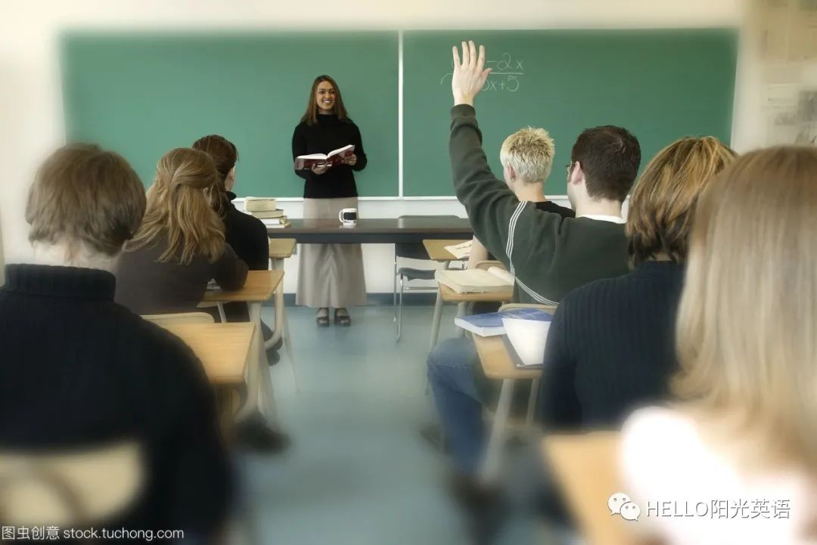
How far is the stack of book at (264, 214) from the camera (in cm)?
414.5
